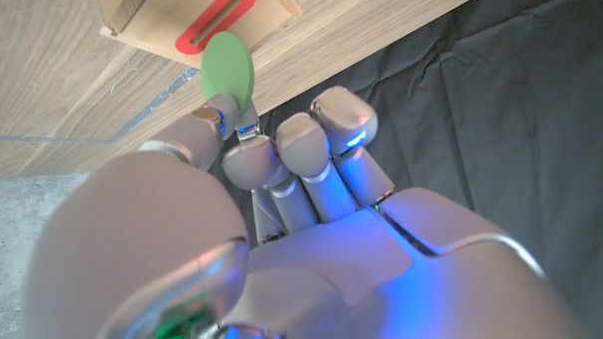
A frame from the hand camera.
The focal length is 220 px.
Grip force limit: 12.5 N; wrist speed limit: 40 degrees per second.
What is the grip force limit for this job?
The grip force limit is 12.5 N.
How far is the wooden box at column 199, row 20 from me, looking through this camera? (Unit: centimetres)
Around 13.3 centimetres
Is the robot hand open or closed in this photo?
It is closed, with its thumb and a finger pinching something.
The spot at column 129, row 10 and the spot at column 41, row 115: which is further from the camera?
The spot at column 41, row 115
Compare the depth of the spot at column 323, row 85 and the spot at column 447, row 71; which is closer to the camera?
The spot at column 447, row 71
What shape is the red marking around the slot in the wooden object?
A long rounded strip
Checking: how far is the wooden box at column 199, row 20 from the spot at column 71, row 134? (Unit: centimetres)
Around 42.7 centimetres
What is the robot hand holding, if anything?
It is holding a thin green disc between its thumb and a finger.
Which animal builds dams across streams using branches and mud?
The beaver
